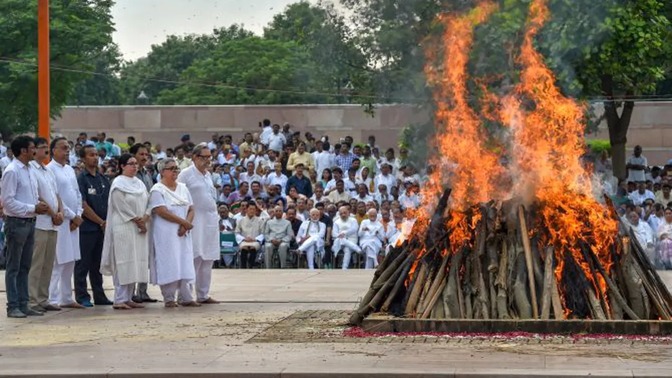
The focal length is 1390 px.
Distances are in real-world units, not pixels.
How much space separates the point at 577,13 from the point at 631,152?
461 inches

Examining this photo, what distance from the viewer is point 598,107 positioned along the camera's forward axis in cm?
3075

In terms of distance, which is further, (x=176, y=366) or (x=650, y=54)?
(x=650, y=54)

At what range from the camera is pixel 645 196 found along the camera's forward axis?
2644 centimetres

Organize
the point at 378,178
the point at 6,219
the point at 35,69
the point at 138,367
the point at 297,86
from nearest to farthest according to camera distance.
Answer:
1. the point at 138,367
2. the point at 6,219
3. the point at 378,178
4. the point at 35,69
5. the point at 297,86

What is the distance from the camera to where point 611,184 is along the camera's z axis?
2694cm

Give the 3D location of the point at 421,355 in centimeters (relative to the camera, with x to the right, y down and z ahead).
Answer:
(70, 136, 1135)

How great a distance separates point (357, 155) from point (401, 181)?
2485mm

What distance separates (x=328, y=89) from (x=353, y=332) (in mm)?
18494

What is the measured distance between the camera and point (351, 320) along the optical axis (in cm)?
1345

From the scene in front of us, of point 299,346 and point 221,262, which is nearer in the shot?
point 299,346

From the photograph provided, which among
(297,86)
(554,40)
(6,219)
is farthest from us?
(297,86)

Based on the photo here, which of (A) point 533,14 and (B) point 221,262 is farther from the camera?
(B) point 221,262

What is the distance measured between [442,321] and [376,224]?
10834 millimetres

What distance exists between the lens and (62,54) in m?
39.7

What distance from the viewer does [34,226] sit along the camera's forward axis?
15.1 meters

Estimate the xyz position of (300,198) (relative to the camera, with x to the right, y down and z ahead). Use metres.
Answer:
(-0.65, 0.18, 25.25)

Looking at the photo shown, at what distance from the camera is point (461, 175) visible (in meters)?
14.4

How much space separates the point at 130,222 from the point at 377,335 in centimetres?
432

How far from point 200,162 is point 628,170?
15387mm

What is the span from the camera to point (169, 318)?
48.7ft

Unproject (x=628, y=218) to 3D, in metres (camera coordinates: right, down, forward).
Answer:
(4.98, 0.50, 23.59)

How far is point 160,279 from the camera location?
1589 cm
